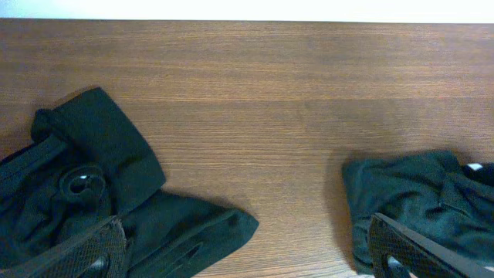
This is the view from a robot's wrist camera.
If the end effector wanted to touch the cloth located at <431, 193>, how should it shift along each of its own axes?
Move the gripper 26.1 centimetres to the right, 15.2 centimetres down and 21.3 centimetres forward.

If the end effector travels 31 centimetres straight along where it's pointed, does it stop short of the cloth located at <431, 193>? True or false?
false

